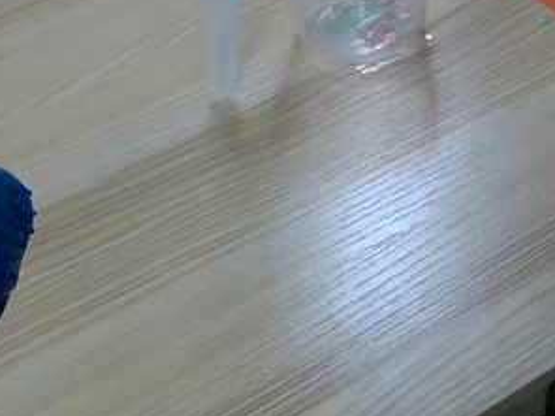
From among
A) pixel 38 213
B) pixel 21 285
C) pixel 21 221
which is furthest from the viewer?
pixel 38 213

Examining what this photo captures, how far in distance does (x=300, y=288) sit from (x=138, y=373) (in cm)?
7.9

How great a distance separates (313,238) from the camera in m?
0.350

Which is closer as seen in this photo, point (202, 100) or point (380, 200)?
point (380, 200)

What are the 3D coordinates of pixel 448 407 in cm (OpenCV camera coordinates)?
(6.7, 7.8, 29.5)

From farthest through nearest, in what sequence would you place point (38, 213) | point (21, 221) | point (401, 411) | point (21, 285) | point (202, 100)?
1. point (202, 100)
2. point (38, 213)
3. point (21, 285)
4. point (401, 411)
5. point (21, 221)

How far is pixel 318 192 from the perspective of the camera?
36.6 cm

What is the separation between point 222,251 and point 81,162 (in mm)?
103

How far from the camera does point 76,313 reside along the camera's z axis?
343 millimetres

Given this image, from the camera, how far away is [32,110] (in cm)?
42.9

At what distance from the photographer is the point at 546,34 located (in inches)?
16.08

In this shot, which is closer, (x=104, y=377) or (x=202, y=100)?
(x=104, y=377)

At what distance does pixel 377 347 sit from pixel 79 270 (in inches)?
5.75

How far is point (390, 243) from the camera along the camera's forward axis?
0.342 metres

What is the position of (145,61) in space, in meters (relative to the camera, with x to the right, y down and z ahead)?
(-0.079, -0.089, 0.442)

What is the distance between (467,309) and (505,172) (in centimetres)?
7.8

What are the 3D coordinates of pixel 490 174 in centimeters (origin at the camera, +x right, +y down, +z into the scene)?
(10.2, -1.7, 35.8)

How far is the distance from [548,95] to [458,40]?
6.2cm

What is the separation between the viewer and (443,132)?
14.84 inches

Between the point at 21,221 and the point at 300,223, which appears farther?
the point at 300,223

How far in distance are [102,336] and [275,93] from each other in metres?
0.163

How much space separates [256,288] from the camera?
33.8 centimetres

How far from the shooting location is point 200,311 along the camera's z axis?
335 millimetres
